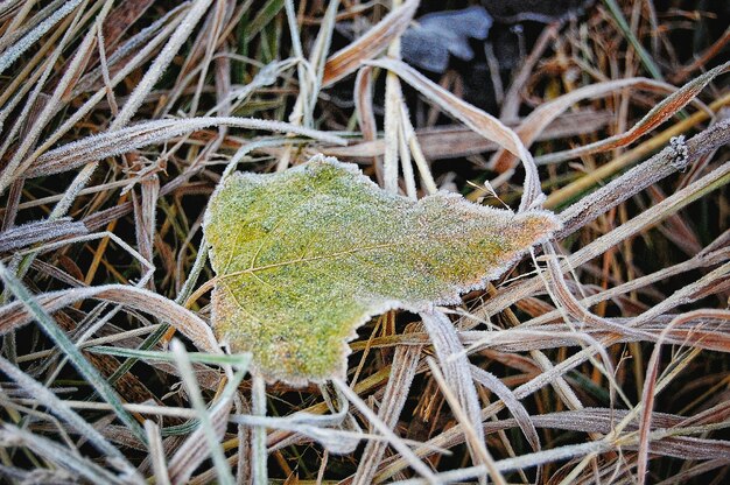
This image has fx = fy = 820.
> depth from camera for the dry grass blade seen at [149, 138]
It's about 0.143 metres away.
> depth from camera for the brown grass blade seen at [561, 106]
It's about 0.162 metres away.
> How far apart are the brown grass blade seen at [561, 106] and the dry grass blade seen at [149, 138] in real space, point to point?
It's about 0.079 metres.
